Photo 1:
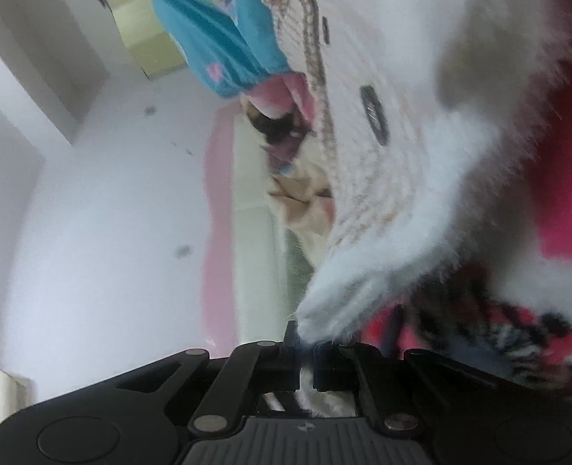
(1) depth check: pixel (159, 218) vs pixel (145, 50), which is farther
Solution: pixel (145, 50)
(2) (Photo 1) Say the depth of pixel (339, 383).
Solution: 0.09 metres
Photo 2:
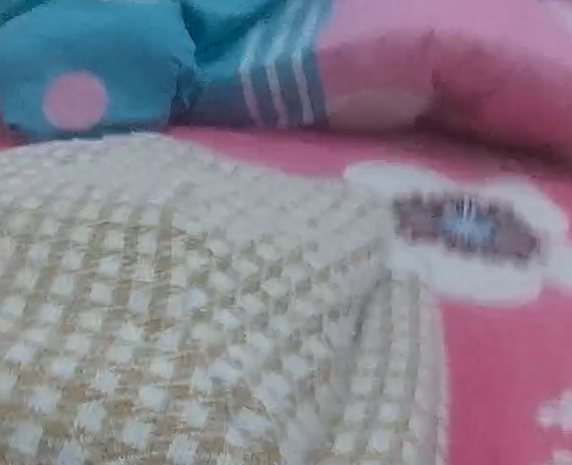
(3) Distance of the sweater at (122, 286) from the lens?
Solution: 0.20 metres
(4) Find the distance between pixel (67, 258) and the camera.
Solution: 0.21 metres
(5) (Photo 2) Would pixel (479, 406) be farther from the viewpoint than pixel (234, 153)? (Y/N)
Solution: N
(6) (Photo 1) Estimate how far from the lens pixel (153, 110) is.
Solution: 1.95 metres
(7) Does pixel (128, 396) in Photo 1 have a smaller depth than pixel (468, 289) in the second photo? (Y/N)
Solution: Y
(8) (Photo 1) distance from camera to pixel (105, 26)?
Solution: 1.94 metres
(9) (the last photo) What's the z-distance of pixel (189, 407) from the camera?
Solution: 0.17 metres
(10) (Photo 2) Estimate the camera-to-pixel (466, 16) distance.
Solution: 0.63 metres
